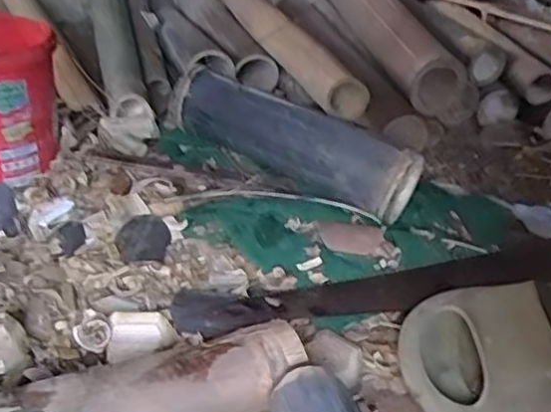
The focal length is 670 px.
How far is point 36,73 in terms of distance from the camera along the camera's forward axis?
24.22 inches

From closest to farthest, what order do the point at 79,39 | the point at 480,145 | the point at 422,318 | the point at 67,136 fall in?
the point at 422,318
the point at 67,136
the point at 480,145
the point at 79,39

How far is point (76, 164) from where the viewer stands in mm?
667

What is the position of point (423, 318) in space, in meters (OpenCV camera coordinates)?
(0.113, 0.086, 0.509)

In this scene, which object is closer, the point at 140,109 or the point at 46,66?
the point at 46,66

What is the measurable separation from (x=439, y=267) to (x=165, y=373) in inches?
11.70

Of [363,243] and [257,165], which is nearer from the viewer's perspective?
[363,243]

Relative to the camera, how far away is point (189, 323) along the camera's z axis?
1.718 ft

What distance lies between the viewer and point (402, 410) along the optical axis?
49.3cm

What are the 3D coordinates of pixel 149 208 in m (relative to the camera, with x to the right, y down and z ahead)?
(-0.117, 0.003, 0.629)

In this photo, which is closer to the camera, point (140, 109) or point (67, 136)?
point (67, 136)

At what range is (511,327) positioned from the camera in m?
0.496

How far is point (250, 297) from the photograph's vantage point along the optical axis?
21.69 inches

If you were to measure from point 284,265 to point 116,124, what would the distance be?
28.7 cm

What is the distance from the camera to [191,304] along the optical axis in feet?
1.739

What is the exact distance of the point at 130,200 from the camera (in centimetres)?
63.2

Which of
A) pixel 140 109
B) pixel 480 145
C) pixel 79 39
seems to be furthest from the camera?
pixel 79 39

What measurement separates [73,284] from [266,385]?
202mm

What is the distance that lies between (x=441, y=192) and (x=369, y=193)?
156 millimetres

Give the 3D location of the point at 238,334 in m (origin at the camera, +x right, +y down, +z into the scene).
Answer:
(-0.027, 0.093, 0.481)

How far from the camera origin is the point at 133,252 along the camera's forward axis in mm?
590

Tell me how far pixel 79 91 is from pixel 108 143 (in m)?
0.081

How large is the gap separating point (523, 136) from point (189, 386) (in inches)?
25.16
